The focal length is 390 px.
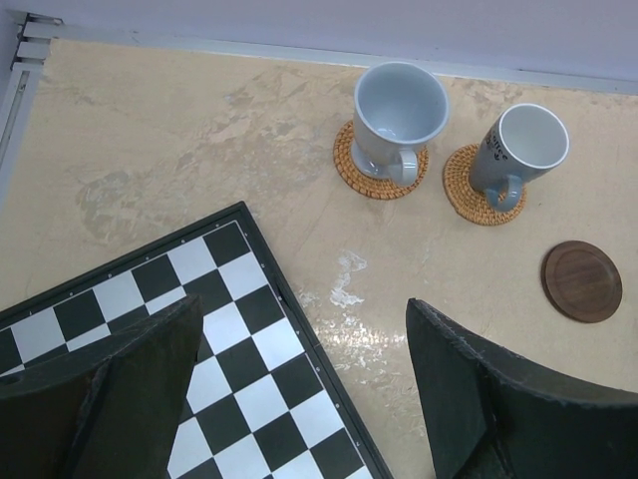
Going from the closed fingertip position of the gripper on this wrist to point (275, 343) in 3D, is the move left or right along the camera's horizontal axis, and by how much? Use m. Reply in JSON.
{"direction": "left", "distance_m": 0.037}

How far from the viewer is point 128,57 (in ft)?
1.472

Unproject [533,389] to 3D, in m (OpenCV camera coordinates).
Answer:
(0.036, 0.025, 0.066)

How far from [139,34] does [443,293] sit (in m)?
0.468

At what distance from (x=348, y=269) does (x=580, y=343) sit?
10.02 inches

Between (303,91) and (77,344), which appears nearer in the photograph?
(77,344)

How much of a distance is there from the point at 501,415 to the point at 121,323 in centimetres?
34.7

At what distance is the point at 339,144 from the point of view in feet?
1.426

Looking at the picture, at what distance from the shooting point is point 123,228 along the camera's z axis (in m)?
0.387

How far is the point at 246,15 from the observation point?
0.454 meters

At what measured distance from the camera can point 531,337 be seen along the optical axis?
1.304 ft

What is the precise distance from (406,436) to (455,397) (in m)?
0.302

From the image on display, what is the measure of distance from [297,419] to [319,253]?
6.18 inches

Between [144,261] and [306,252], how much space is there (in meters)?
0.155

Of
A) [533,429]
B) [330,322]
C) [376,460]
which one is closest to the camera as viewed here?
[533,429]

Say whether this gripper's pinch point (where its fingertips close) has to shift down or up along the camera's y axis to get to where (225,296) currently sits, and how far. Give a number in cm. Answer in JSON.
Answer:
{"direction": "down", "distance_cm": 2.5}

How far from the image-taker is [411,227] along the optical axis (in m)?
0.420

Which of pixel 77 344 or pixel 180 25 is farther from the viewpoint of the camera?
pixel 180 25

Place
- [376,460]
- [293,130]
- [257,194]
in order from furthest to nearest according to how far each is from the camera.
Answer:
[293,130], [257,194], [376,460]

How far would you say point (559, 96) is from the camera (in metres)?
0.494

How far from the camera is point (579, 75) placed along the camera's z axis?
517 mm

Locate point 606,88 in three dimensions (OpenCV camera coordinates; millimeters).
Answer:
(372, -204, 508)

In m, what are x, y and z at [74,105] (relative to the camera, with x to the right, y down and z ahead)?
(-0.277, -0.151, 0.423)

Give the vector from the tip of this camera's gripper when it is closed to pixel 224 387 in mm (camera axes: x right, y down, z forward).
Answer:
(-79, 101, 187)

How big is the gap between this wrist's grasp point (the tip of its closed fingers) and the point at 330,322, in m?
0.239

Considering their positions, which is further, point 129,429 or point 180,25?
point 180,25

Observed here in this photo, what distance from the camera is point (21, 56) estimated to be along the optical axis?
0.457 meters
